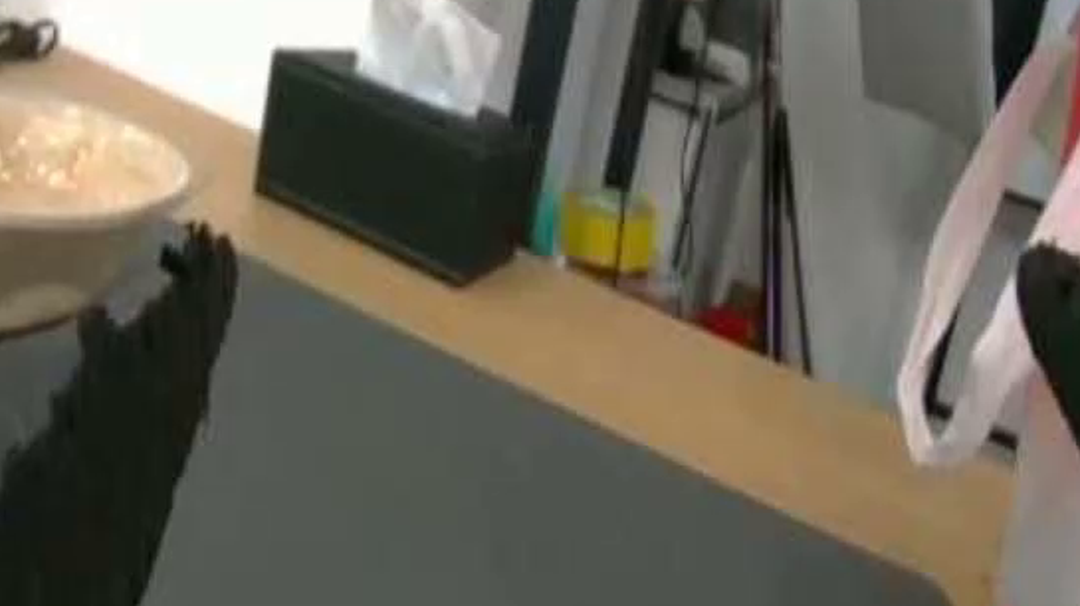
Operator: What's your best estimate of how long the tissue box located at column 431, row 185 is?
1: 13.4 cm
2: 22.7 cm
Robot: 2
